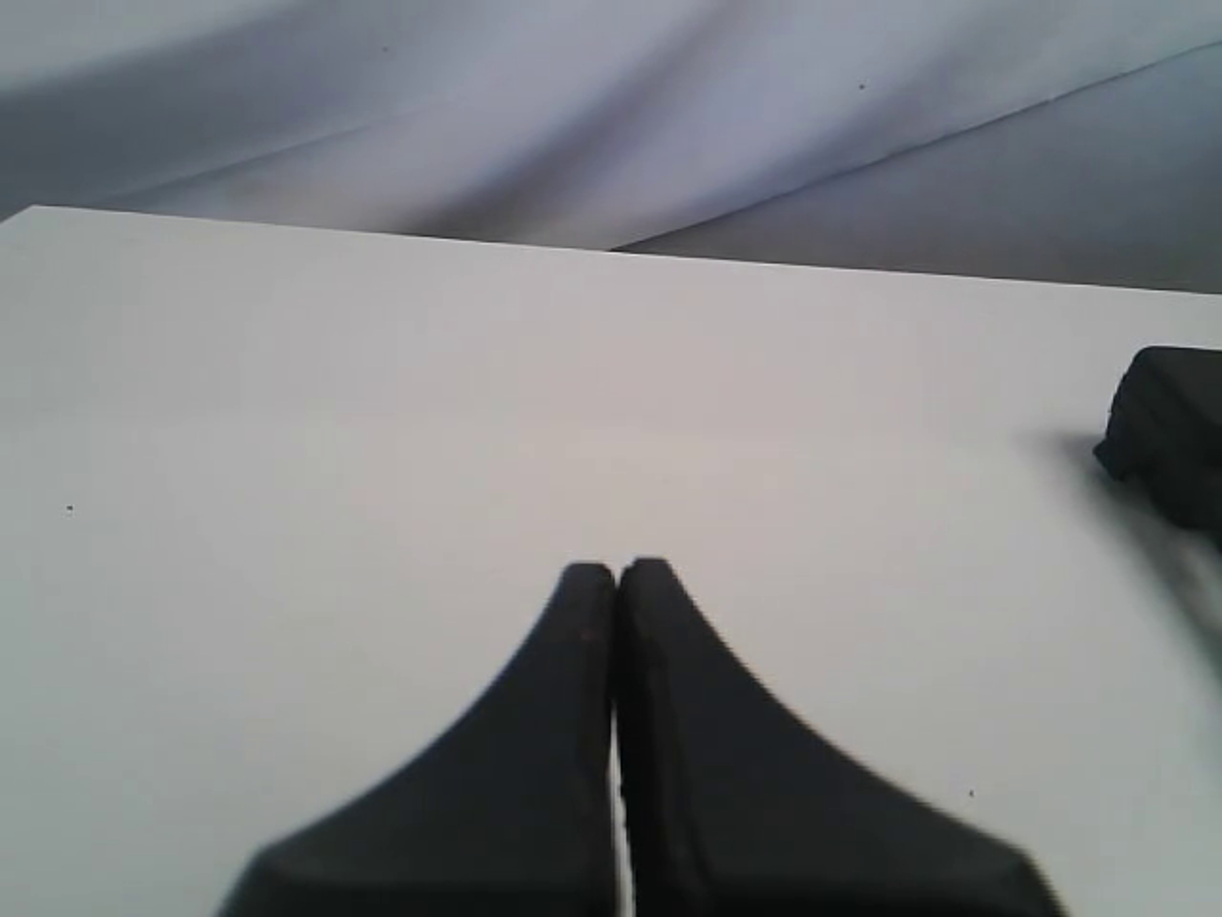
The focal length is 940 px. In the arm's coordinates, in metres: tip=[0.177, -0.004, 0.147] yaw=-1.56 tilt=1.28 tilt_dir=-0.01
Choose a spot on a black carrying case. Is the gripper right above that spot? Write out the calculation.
Black carrying case: at (1171, 425)
Where the gripper would land: below the picture
Gap right in the picture ≈ 0.263 m
Gap up in the picture ≈ 0.265 m
Picture right, in the arm's axes = (cos(yaw), sin(yaw)) = (cos(-1.56), sin(-1.56)) = (0.011, -1.000)
Picture up, in the arm's axes = (-sin(yaw), cos(yaw)) = (1.000, 0.011)
Move = gap right * picture right + gap up * picture up = 0.263 * (0.011, -1.000) + 0.265 * (1.000, 0.011) = (0.268, -0.260) m
New position = tip + move = (0.177, -0.004) + (0.268, -0.260) = (0.445, -0.264) m
Distance to move = sqrt(0.268^2 + (-0.260)^2) = 0.373 m
Lined up (within 0.02 m)? 0.373 >= 0.02, so no
